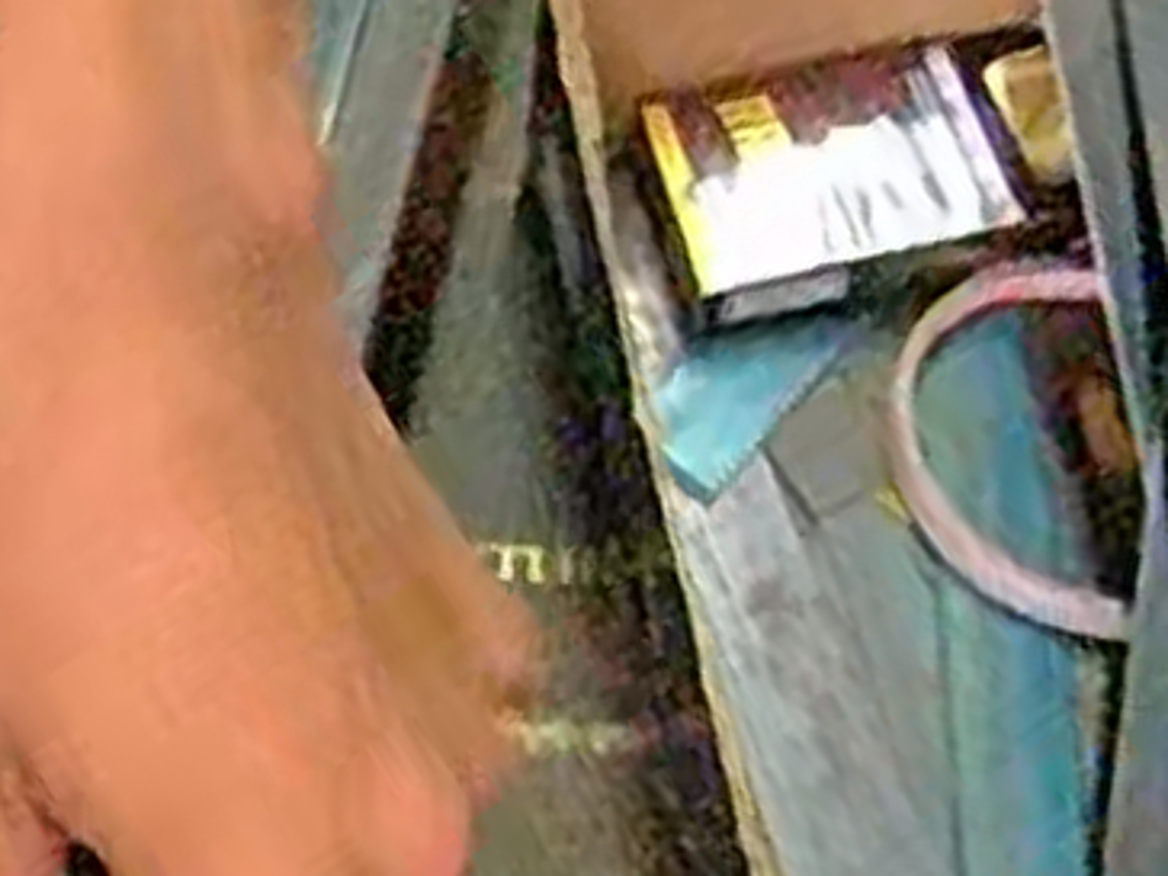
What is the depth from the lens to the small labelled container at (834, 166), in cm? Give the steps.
Edge pixels: (666, 222), (1004, 131)
Actual span parallel to the image plane ≈ 7.4 cm
Apparent span = √((1004 - 666)² + (222 - 131)²) = 350 px
Focal length ≈ 2190 px
Depth = focal length × actual span / apparent span = 2190 × 7.4 / 350 = 46.3 cm
